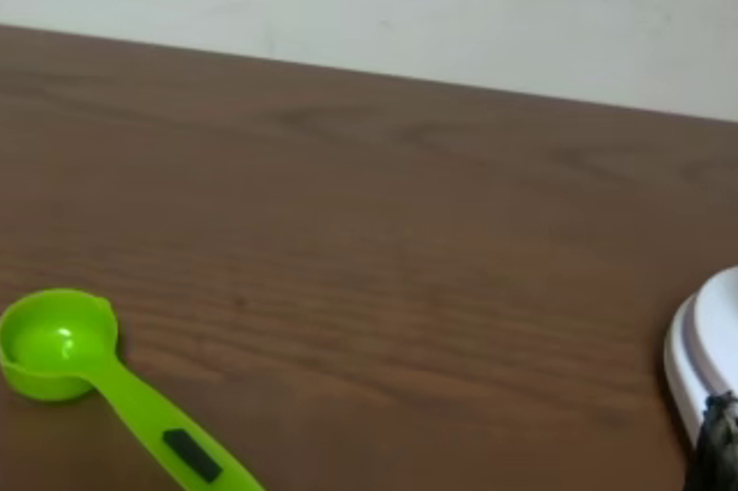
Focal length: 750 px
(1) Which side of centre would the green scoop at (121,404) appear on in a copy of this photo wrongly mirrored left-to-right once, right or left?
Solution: right
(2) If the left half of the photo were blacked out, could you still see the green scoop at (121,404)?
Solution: no
